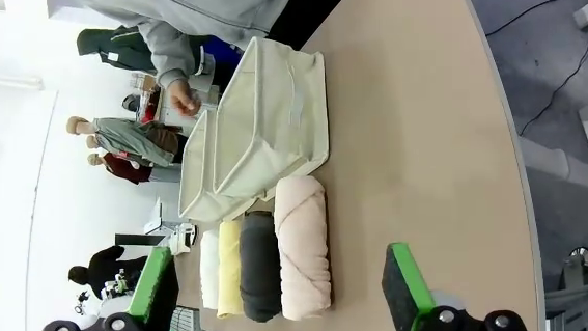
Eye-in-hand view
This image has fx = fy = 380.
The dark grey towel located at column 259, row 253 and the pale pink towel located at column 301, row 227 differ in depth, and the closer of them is the pale pink towel.
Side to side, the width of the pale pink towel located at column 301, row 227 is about 0.069 m.
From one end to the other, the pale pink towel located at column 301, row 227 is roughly 0.210 m.
